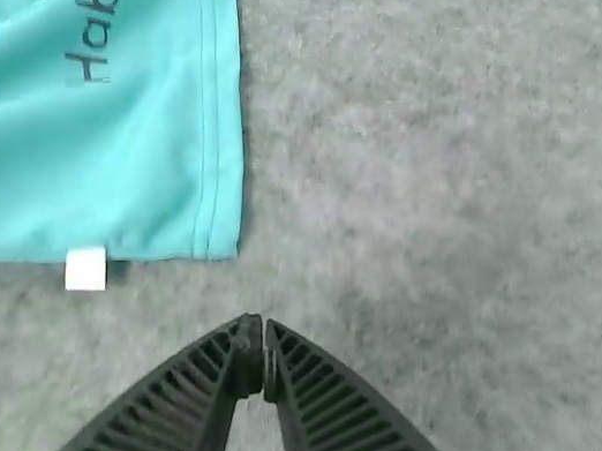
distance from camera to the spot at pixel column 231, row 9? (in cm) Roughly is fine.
26 cm.

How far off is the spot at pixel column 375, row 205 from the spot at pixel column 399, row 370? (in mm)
72 mm.

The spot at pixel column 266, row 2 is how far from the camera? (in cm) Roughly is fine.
27 cm.

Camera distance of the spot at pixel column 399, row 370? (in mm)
208 mm.

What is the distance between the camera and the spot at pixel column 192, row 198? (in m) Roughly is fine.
0.22 m.

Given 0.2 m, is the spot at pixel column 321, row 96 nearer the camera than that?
Nope.

